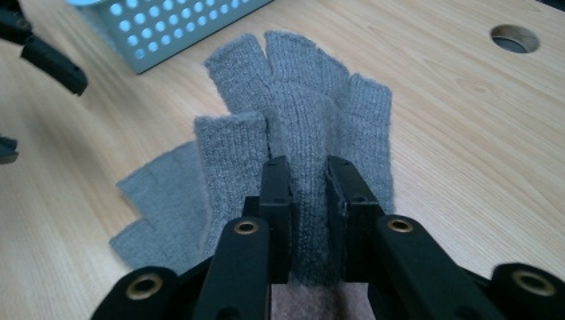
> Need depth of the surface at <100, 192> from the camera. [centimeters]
Roughly 23.5 centimeters
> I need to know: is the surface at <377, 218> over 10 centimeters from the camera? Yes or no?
No
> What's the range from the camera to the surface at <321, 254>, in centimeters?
Roughly 9.4 centimeters
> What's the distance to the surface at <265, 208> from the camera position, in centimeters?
Roughly 7.4 centimeters
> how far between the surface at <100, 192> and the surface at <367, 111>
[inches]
Roughly 8.5 inches
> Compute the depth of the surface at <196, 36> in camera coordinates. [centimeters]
Roughly 32.0 centimeters
